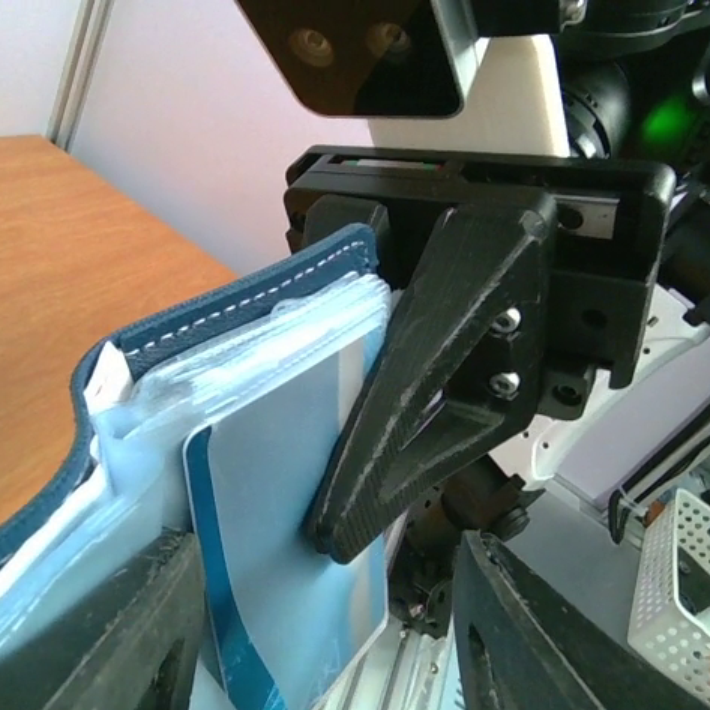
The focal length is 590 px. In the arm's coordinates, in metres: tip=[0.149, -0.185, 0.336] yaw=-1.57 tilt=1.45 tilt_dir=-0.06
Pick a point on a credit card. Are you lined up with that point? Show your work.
Credit card: pixel (282, 580)
Spot straight below the gripper: (261, 641)
Gap right in the picture ≈ 0.001 m
Gap up in the picture ≈ 0.009 m
Picture right, in the arm's axes = (cos(yaw), sin(yaw)) = (cos(-1.57), sin(-1.57)) = (0.001, -1.000)
Picture up, in the arm's axes = (-sin(yaw), cos(yaw)) = (1.000, 0.001)
Move = gap right * picture right + gap up * picture up = 0.001 * (0.001, -1.000) + 0.009 * (1.000, 0.001) = (0.009, -0.001) m
New position = tip + move = (0.149, -0.185) + (0.009, -0.001) = (0.158, -0.186) m
Distance to move = sqrt(0.009^2 + (-0.001)^2) = 0.009 m
Lined up (within 0.02 m)? 0.009 < 0.02, so yes
